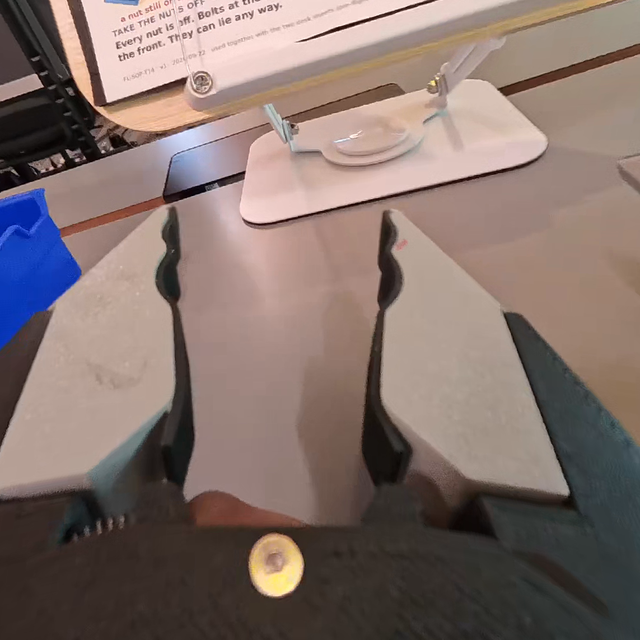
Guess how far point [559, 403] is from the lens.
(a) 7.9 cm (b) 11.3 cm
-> a
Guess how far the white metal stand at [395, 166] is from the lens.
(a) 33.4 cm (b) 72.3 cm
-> a
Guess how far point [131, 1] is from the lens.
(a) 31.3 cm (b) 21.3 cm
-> b
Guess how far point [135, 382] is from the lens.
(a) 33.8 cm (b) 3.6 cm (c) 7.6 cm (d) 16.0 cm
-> c
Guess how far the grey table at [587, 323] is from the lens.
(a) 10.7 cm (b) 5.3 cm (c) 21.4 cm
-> c
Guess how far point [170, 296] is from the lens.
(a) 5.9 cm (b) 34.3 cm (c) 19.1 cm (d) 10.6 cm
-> d
